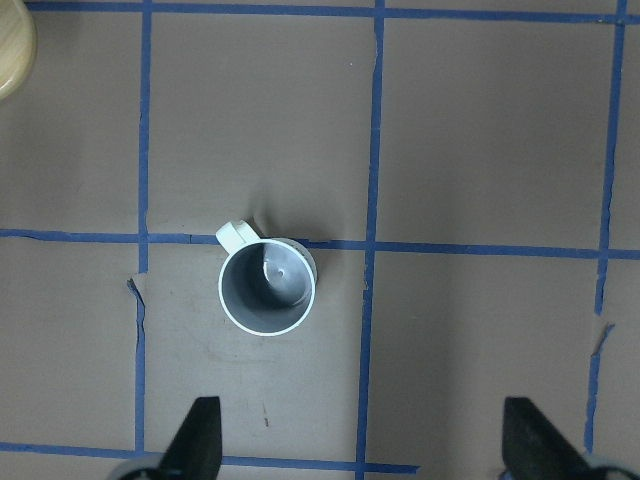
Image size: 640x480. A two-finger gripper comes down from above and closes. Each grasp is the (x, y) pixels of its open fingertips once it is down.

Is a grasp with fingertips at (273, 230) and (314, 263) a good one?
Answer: No

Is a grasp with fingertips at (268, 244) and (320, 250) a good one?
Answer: No

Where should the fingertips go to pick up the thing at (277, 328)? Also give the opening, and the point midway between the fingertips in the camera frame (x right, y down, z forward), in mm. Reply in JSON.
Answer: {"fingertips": [[210, 315], [259, 282]], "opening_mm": 55, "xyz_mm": [-80, 53, 426]}

